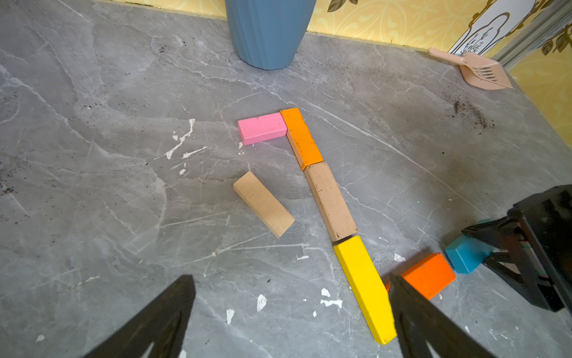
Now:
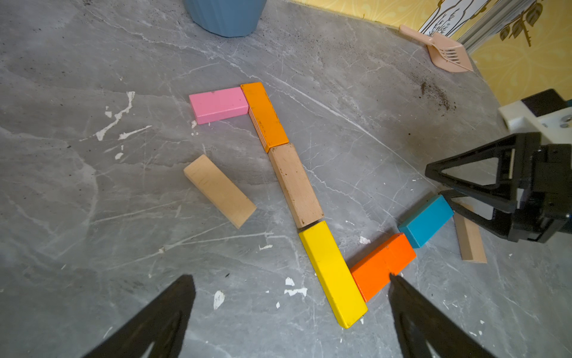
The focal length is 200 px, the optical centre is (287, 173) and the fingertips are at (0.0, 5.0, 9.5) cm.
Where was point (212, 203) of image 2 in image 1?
[256, 214]
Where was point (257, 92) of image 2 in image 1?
[294, 117]
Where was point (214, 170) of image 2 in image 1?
[258, 185]
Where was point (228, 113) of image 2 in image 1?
[269, 135]
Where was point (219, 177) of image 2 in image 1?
[263, 191]
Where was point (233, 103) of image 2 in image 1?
[274, 126]
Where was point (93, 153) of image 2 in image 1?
[164, 169]
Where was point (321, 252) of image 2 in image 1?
[355, 265]
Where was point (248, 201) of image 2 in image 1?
[287, 213]
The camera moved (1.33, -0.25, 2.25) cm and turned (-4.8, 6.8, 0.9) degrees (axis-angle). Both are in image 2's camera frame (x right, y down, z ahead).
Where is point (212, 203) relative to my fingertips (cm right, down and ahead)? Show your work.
In image 1: (256, 214)
Lens distortion: small
With the camera's turn undone = (256, 214) rotated by (4.8, -6.8, -0.9) degrees = (232, 198)
Shift in x = 232 - 212 = 20 px
Pixels from centre = 232 - 287 = -55 px
Depth = (focal length · move right - pixels from centre · move ahead) / shift = (200 · 1.33 - (-55) · 2.25) / 20 = (266 - (-123.75)) / 20 = 389.75 / 20 = 19.5 cm
Right of the camera = (x - centre x) · depth / focal length = (212 - 287) · 19.5 / 200 = -7.3 cm
Down from the camera = (y - centre y) · depth / focal length = (203 - 173) · 19.5 / 200 = 2.9 cm
Offset = (right, down, depth) - fingertips = (-7.3, 2.9, 19.5) - (0.0, 5.0, 9.5) = (-7.3, -2.1, 10.0) cm
Would closing now pinch that exact spot? no
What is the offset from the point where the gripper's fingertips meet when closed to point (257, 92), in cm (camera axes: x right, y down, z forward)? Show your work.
In image 1: (294, 117)
Lens distortion: small
With the camera's turn undone = (294, 117) rotated by (4.8, -6.8, -0.9) degrees = (269, 98)
Shift in x = 269 - 257 = 12 px
Pixels from centre = 269 - 287 = -18 px
Depth = (focal length · move right - pixels from centre · move ahead) / shift = (200 · 1.33 - (-18) · 2.25) / 12 = (266 - (-40.5)) / 12 = 306.5 / 12 = 25.5 cm
Right of the camera ≈ -3.8 cm
Down from the camera ≈ -9.6 cm
Offset = (right, down, depth) - fingertips = (-3.8, -9.6, 25.5) - (0.0, 5.0, 9.5) = (-3.8, -14.6, 16.0) cm
Would closing now pinch that exact spot? no
